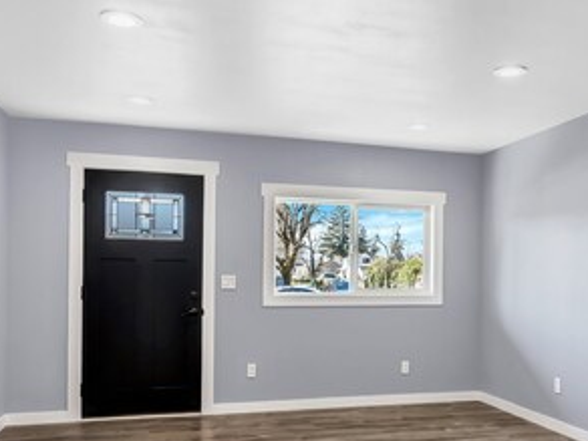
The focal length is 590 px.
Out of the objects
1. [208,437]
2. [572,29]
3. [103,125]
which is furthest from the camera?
[103,125]

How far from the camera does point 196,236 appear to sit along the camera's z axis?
528 cm

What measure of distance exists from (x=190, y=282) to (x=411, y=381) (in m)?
2.25

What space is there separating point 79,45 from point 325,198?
2588 mm

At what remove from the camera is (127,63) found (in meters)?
3.70

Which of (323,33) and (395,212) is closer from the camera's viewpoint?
(323,33)

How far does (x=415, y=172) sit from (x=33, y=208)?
3293mm

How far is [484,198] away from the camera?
18.7 ft

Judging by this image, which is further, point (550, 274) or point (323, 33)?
point (550, 274)

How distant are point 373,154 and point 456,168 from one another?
2.85 feet

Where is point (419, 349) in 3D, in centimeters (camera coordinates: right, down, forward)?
(122, 124, 552)

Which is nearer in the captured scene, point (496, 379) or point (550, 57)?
point (550, 57)

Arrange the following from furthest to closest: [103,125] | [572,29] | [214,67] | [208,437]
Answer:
[103,125] → [208,437] → [214,67] → [572,29]

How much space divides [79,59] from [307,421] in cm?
311

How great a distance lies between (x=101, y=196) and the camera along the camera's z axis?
5.20m

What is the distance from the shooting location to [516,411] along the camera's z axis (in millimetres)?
4911

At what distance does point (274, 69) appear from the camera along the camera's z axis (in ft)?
11.9

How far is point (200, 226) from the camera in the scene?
529 centimetres

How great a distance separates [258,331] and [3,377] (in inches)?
78.0

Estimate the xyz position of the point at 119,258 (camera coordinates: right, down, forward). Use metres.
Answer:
(-1.41, 0.34, 5.18)

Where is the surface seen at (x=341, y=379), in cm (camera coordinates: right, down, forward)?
(45, 147, 536)

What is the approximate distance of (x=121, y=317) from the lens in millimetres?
5134

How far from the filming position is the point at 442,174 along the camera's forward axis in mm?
5708
